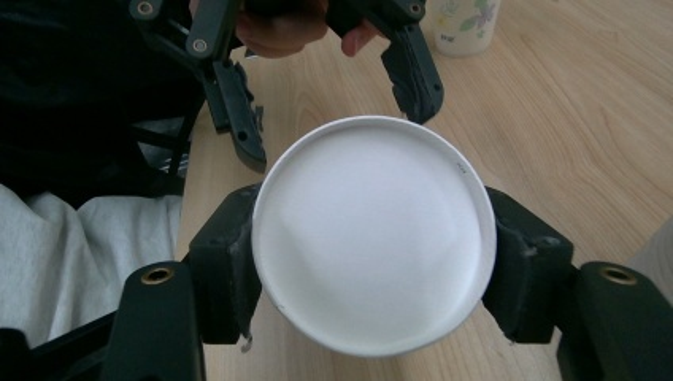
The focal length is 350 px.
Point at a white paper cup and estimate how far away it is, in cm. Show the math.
Pixel: (373, 238)
Endpoints: (253, 236), (496, 236)
Size in pixels = 496 - 253 = 243 px
True size ≈ 5.3 cm
Distance = focal length · true size / size in pixels = 350 · 5.3 / 243 = 7.6 cm
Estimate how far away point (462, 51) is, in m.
0.329
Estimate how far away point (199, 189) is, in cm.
31.9
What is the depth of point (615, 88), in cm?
26.8
